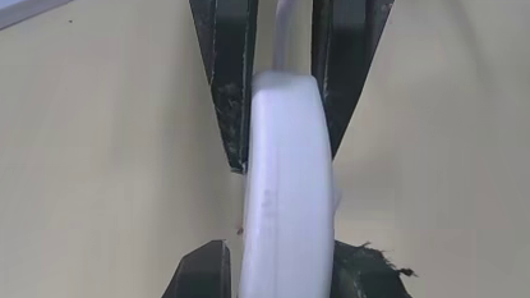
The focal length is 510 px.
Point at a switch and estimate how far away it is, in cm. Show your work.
Pixel: (282, 229)
Opposite edges: (245, 209), (333, 216)
Apparent size = sqrt((333 - 245)^2 + (216 - 209)^2) = 88 px
Real size: about 1.4 cm
Depth = focal length * real size / apparent size = 510 * 1.4 / 88 = 8.1 cm
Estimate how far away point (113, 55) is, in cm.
25.5
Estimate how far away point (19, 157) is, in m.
0.223
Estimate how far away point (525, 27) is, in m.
0.227
